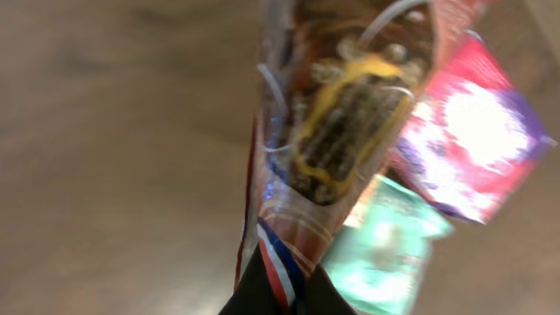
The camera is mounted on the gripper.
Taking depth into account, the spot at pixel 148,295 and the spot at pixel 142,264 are 2.8cm apart.
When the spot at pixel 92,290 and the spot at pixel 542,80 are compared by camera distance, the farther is the spot at pixel 542,80.
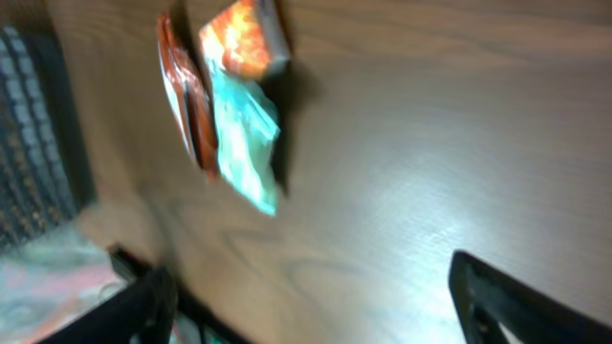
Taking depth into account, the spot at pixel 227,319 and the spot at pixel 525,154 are 42.2cm apart.
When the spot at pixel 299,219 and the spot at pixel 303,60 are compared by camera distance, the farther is the spot at pixel 299,219.
